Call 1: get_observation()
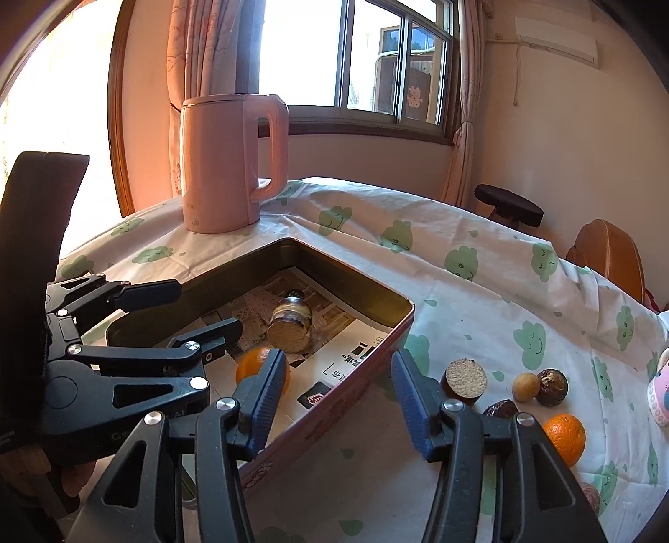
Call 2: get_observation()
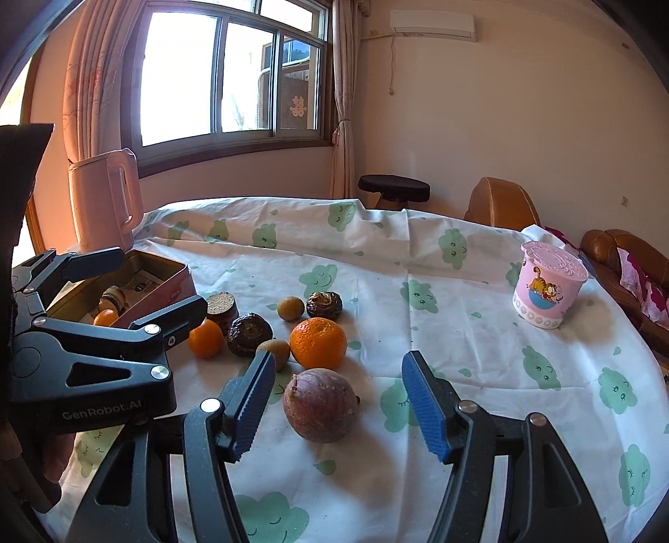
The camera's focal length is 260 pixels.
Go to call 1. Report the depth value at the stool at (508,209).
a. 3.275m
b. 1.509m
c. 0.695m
b
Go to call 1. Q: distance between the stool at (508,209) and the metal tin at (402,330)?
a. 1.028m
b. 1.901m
b
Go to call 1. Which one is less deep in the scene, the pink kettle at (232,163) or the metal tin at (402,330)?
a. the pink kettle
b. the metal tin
b
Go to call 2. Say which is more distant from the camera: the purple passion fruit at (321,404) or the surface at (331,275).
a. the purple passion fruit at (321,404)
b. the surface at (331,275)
b
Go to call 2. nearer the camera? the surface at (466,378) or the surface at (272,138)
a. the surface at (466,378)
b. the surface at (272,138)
a
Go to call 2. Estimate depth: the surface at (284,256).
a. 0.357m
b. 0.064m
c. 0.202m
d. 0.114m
a
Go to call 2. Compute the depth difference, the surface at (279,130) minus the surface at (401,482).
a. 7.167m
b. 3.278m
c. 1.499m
c
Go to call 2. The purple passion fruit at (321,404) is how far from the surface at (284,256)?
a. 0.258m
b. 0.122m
a
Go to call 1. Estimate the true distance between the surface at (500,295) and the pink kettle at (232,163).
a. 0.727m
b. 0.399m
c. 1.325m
b
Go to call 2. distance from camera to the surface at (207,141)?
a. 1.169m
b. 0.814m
a
